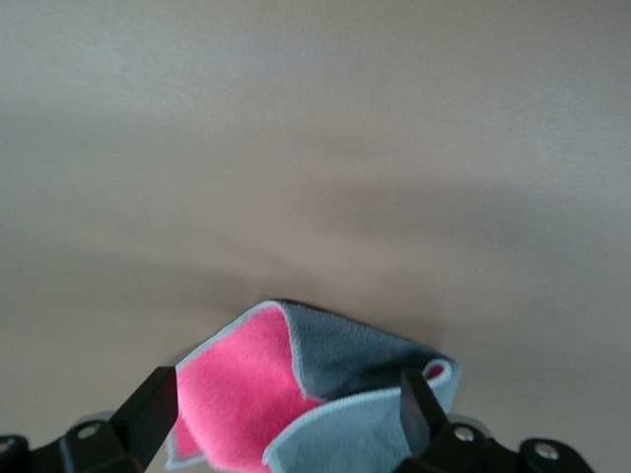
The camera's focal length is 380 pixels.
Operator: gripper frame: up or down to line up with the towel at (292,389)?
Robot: Down.
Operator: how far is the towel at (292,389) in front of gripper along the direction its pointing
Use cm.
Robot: 7.7 centimeters.
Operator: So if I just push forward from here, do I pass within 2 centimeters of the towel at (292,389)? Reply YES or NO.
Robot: NO.
